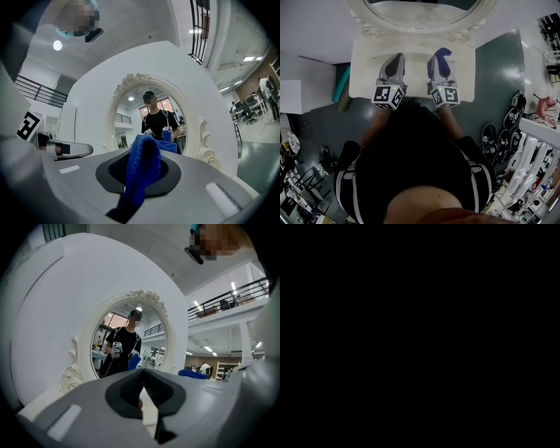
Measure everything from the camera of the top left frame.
Is pixel (102, 56) in front of pixel (169, 55), as seen from the camera?
A) No
B) Yes

A

Please report the distance between the lens and pixel (127, 59).
A) 13.6 cm
B) 28.5 cm
C) 59.6 cm
D) 124.6 cm

C

I'm trying to figure out how much farther back pixel (89, 67) is than pixel (114, 114). Any idea?
A) 269.0 cm
B) 424.2 cm

A

From the camera's point of view, is pixel (128, 52) or pixel (82, 87) farther away?
A) pixel (128, 52)
B) pixel (82, 87)

B

How long would a straight line from pixel (169, 55) to pixel (127, 59) be?
A) 14.0 cm
B) 43.3 cm
C) 76.1 cm
D) 24.6 cm

B

Could you work out the distance between pixel (128, 52) and pixel (102, 56)?
A) 674.0 cm
B) 243.6 cm
C) 405.2 cm

C

